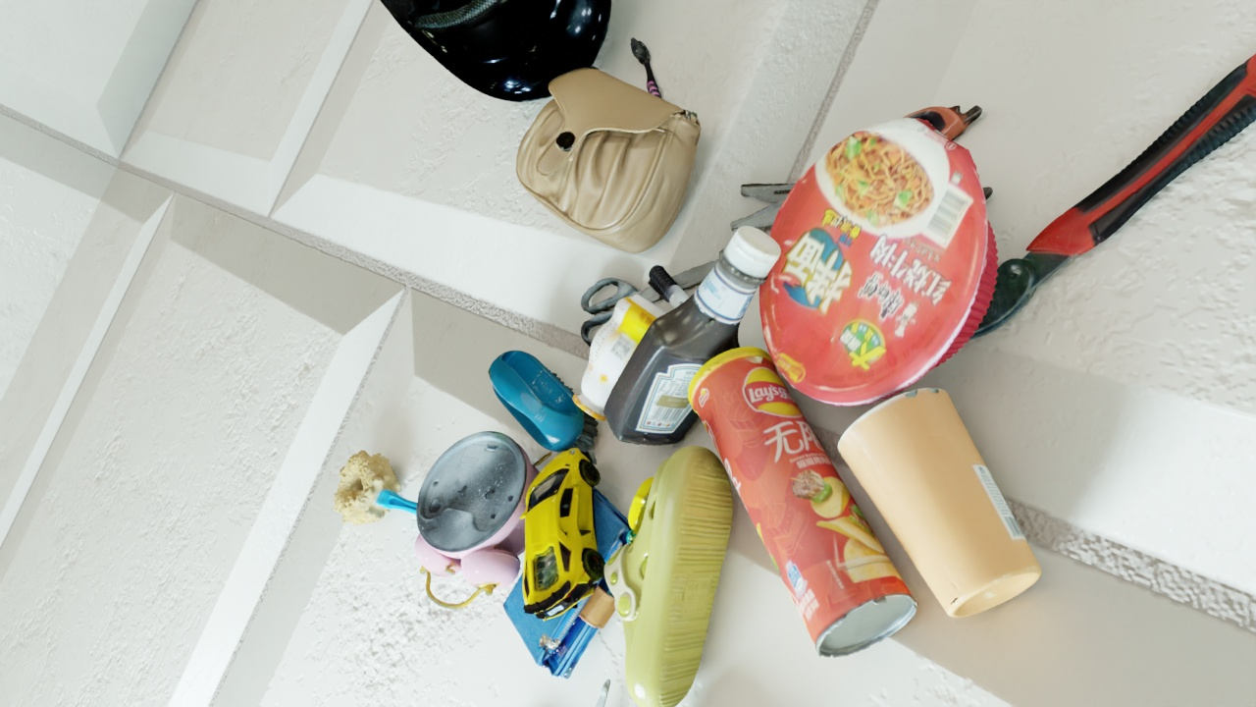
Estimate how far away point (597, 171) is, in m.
0.814
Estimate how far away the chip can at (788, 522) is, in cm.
61.9
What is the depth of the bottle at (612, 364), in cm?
77.4
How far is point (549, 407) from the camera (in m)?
0.800
